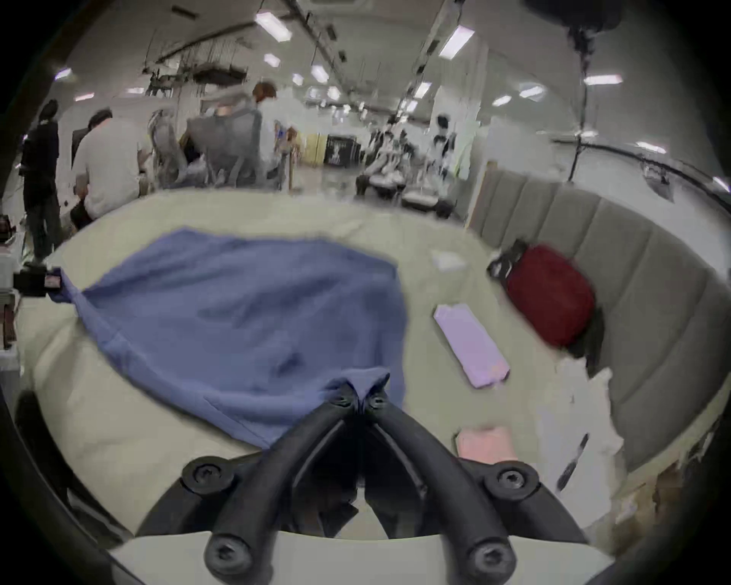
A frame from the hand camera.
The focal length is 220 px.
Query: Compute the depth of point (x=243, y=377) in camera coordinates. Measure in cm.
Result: 20.4 cm.
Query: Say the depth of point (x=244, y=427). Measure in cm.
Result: 14.4 cm.
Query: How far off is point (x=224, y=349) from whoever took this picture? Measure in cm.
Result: 22.7 cm.
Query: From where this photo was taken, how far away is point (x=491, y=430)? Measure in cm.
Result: 19.1 cm.
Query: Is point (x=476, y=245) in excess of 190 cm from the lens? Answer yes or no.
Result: No.
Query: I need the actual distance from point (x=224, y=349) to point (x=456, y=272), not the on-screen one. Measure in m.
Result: 0.514 m.
